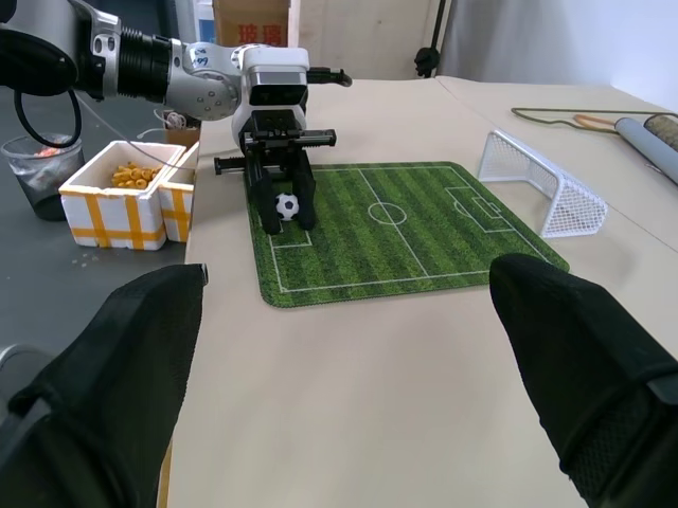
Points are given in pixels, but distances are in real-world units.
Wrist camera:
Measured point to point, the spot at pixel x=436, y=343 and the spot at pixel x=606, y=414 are 19 cm apart.
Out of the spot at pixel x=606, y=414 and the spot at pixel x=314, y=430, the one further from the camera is the spot at pixel x=314, y=430.
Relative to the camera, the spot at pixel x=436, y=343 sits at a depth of 25 cm.
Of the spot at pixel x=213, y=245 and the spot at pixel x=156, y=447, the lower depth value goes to the spot at pixel x=156, y=447.
